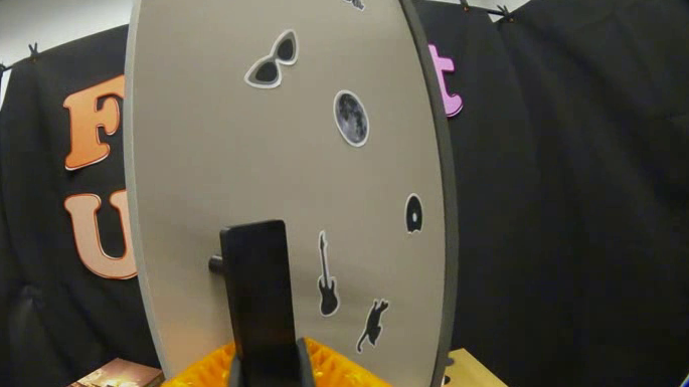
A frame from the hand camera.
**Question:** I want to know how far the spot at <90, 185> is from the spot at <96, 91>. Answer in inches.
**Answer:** 13.2 inches

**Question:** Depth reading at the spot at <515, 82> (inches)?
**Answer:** 38.4 inches

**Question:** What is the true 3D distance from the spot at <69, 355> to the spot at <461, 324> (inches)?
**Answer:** 50.3 inches

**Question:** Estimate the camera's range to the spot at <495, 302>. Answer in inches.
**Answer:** 36.6 inches

